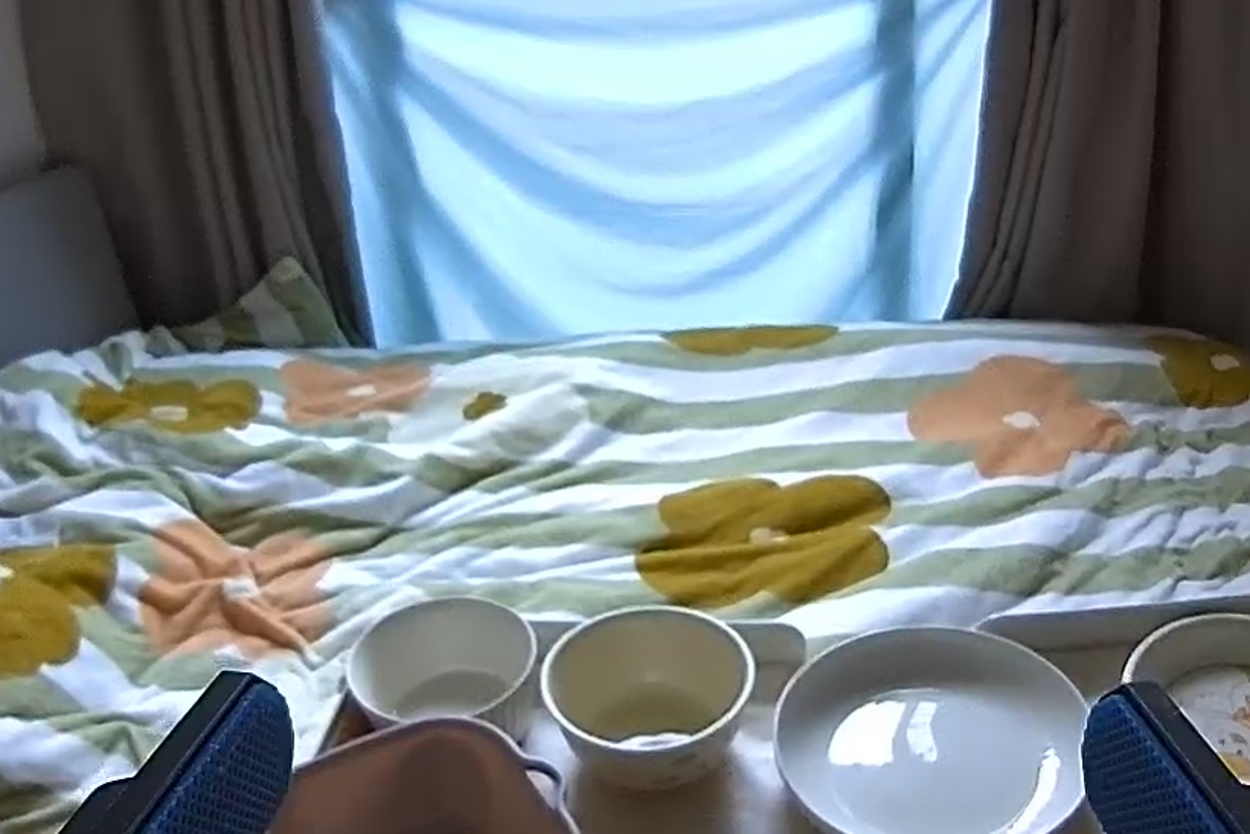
Is the cream bowl at <648, 697> narrow enough to fit between gripper fingers that open to 26 centimetres?
(a) No
(b) Yes
Answer:
(b)
where is the white bowl at <442, 662> relative to the cream bowl at <648, 697> in camera left/right, up/down, forward/back terms?
(a) 12.4 centimetres to the left / 1.3 centimetres up / 1.7 centimetres forward
(b) 12.4 centimetres to the right / 1.3 centimetres up / 1.7 centimetres forward
Answer:
(a)
Keeping the white bowl at <442, 662> where it is, which way must the plain white plate at <933, 746> be moved to reach it, right or left?
(a) left
(b) right
Answer:
(a)
